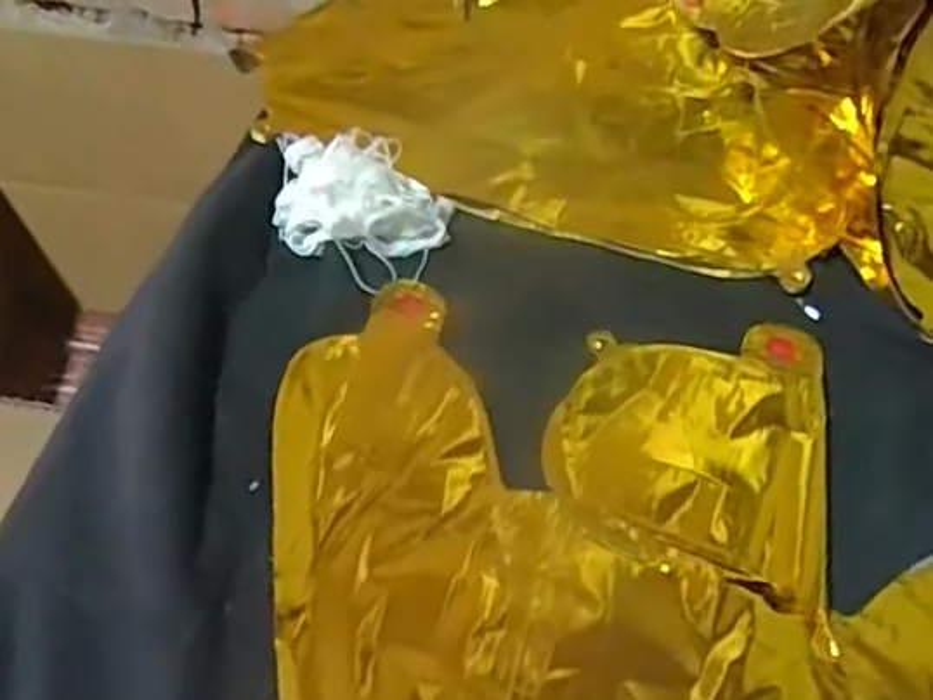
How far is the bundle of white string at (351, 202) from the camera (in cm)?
56.1
